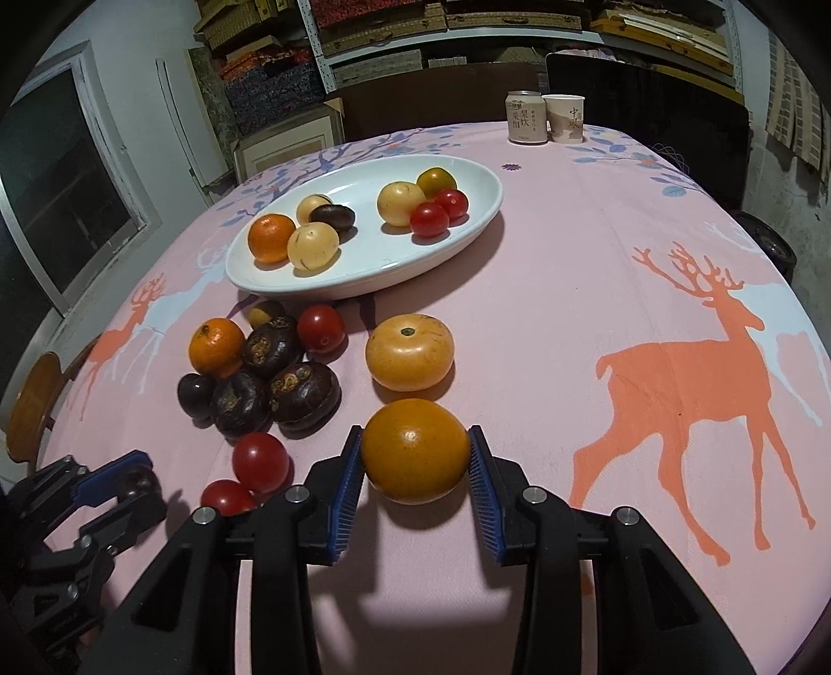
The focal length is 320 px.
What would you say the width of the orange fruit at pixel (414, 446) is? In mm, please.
37 millimeters
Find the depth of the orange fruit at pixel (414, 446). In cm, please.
Estimated at 9.5 centimeters.
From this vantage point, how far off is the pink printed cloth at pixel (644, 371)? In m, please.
Its depth is about 0.142 meters.
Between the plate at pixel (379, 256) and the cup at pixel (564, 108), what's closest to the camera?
The plate, it seems.
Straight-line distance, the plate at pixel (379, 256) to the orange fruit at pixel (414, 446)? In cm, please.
About 18.0 centimeters, straight-line.
